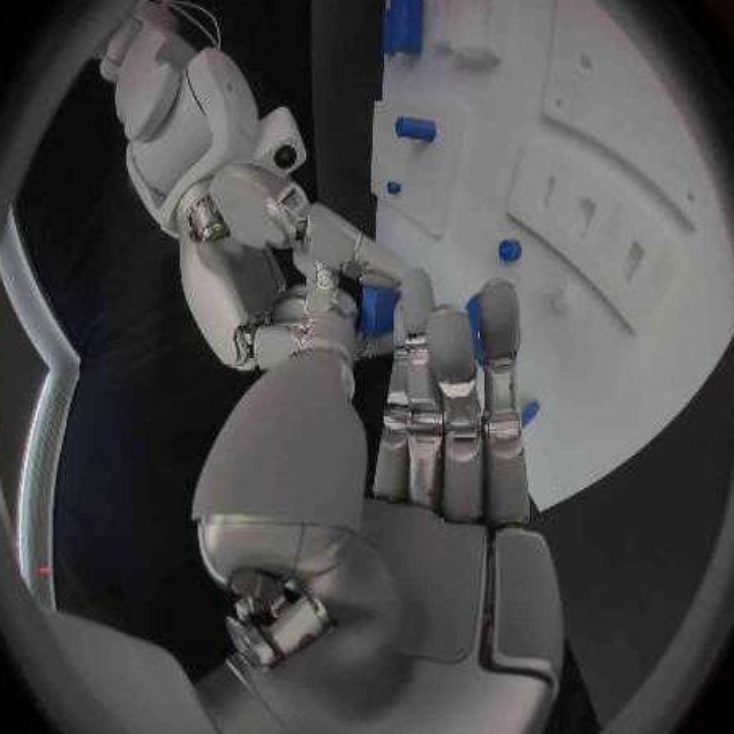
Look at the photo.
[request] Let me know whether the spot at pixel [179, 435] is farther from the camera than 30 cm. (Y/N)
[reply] Y.
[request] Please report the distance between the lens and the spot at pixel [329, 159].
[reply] 41.9 cm.
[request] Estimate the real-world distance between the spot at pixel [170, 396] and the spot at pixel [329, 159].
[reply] 96.0 cm.
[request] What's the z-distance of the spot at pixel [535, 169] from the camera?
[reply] 9.8 cm.
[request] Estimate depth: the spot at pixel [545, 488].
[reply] 16.6 cm.
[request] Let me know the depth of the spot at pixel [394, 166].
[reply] 22.0 cm.
